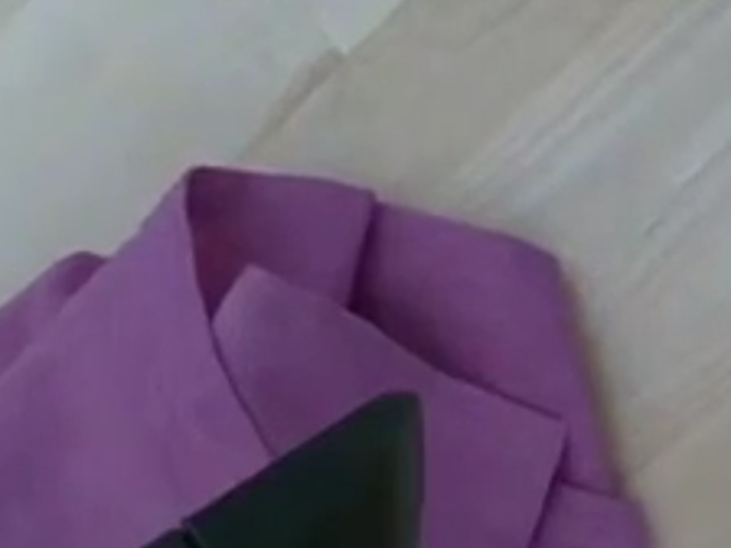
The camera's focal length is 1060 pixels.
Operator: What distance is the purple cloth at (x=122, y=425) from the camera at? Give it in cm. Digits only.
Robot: 24
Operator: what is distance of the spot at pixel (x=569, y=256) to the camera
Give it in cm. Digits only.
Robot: 27
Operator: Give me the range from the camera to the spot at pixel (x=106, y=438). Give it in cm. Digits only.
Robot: 24
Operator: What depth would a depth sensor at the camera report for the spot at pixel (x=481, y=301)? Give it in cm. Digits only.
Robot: 26
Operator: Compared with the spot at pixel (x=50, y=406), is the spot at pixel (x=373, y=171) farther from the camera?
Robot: Yep
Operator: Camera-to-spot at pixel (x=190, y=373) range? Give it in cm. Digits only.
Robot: 24
